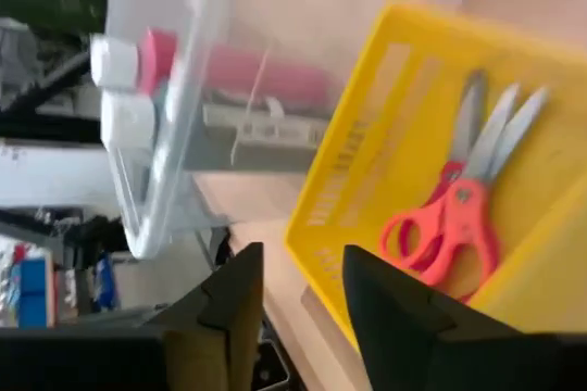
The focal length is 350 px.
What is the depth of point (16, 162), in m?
3.520
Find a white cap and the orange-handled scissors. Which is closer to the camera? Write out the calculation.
White cap: at (112, 52), depth ≈ 20.5 cm
Orange-handled scissors: at (452, 218), depth ≈ 18.5 cm
Comparison: 18.5 < 20.5
Closer to the camera: orange-handled scissors
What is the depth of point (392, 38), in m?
0.171
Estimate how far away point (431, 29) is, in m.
0.155
